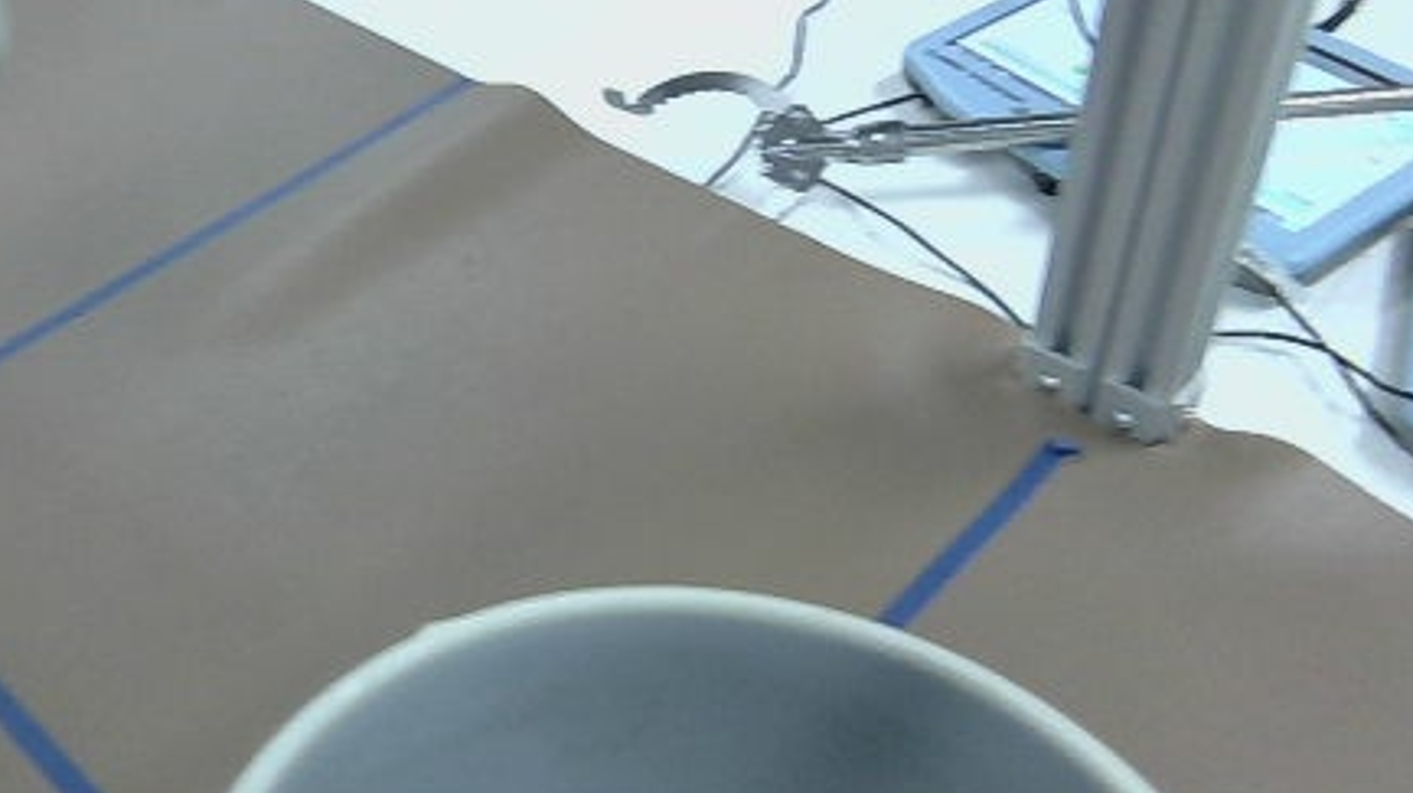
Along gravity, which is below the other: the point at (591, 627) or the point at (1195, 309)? the point at (1195, 309)
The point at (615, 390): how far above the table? approximately 0.0 cm
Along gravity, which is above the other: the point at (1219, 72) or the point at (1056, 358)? the point at (1219, 72)
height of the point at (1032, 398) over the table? approximately 0.0 cm
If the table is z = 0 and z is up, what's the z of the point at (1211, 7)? approximately 19.3 cm
